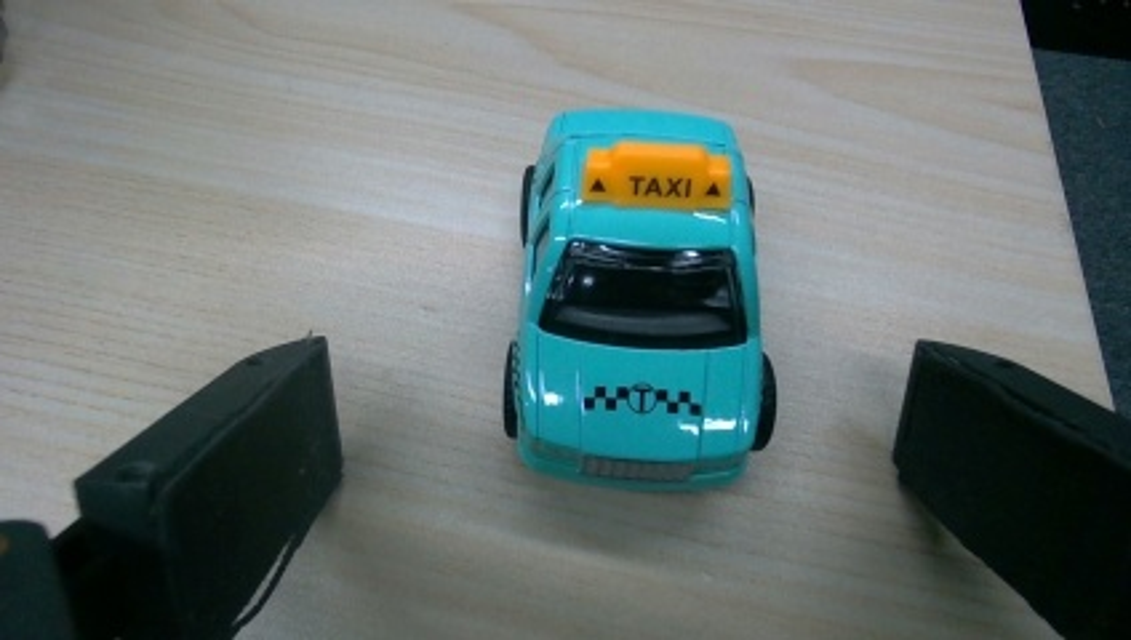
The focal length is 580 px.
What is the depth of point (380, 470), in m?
0.10
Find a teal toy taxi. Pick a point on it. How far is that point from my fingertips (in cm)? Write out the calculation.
Where the fingertips would meet: at (610, 353), depth ≈ 11.2 cm
Teal toy taxi: at (638, 380), depth ≈ 7.9 cm
Ahead = object depth - fingertip depth = 7.9 - 11.2 = -3.3 cm
Right of the fingertips ≈ 0.1 cm
Down from the fingertips ≈ 0.2 cm
Distance = √(ahead² + right² + down²) = √((-3.3)² + 0.1² + 0.2²) = 3.3 cm
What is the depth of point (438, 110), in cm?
13.7
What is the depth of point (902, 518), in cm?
9.5
